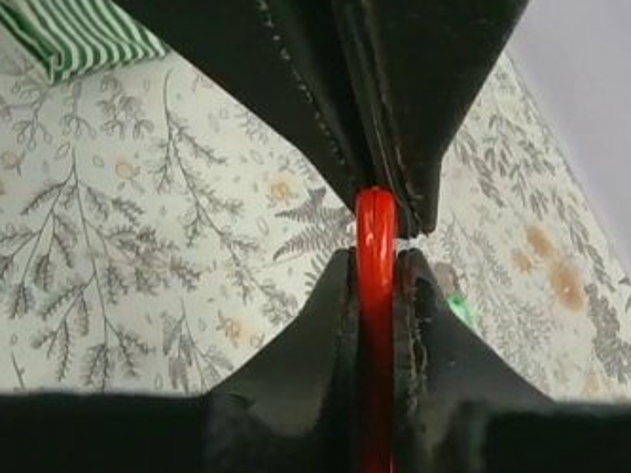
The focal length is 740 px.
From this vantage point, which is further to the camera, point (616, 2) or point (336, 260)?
point (616, 2)

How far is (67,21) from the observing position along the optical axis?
1.218 feet

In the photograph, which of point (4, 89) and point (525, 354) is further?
point (525, 354)

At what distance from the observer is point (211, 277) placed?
15.11 inches

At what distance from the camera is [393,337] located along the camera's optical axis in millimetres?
101

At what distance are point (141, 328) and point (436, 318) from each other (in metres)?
0.263

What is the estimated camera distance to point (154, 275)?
1.196 ft

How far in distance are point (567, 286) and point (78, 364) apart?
40.1 centimetres

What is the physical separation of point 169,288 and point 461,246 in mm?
234

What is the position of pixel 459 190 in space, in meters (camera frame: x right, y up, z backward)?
(0.109, 0.035, -0.555)

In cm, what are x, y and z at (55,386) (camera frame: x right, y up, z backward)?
(-10.4, -6.0, -31.5)

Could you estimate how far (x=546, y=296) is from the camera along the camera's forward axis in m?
0.565

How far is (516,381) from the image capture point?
83mm

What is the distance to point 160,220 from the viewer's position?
37.9 centimetres

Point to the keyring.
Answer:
(374, 227)

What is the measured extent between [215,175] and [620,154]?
17.19 inches

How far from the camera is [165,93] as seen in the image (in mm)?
416

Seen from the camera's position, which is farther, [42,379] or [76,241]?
[76,241]
